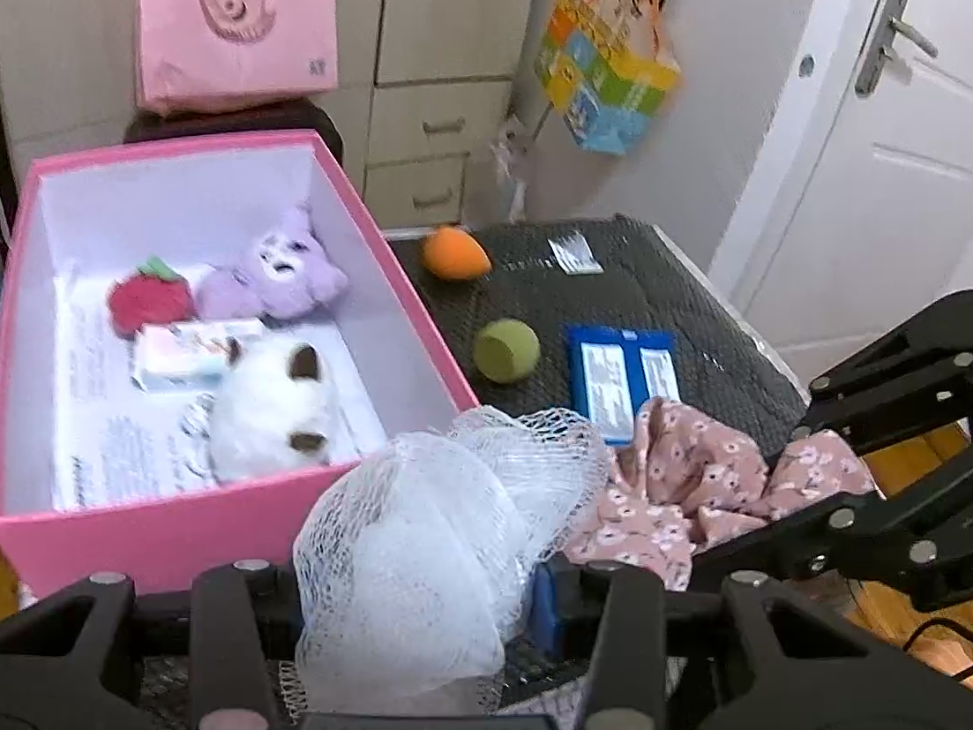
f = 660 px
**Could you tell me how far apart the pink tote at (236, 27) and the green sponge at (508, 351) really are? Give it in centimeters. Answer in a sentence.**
Going straight from the pink tote at (236, 27) to the green sponge at (508, 351) covers 78.2 centimeters.

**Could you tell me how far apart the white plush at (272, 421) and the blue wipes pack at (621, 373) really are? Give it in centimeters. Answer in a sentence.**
Going straight from the white plush at (272, 421) to the blue wipes pack at (621, 373) covers 25.1 centimeters.

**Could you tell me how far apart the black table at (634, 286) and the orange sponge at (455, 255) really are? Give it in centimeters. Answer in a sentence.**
Going straight from the black table at (634, 286) to the orange sponge at (455, 255) covers 17.1 centimeters.

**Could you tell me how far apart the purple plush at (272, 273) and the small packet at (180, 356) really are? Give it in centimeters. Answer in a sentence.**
Going straight from the purple plush at (272, 273) to the small packet at (180, 356) covers 8.2 centimeters.

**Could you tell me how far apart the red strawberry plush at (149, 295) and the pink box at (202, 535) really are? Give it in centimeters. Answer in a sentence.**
Going straight from the red strawberry plush at (149, 295) to the pink box at (202, 535) covers 21.4 centimeters.

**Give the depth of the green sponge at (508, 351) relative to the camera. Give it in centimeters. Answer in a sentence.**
The estimated depth of the green sponge at (508, 351) from the camera is 41.9 centimeters.

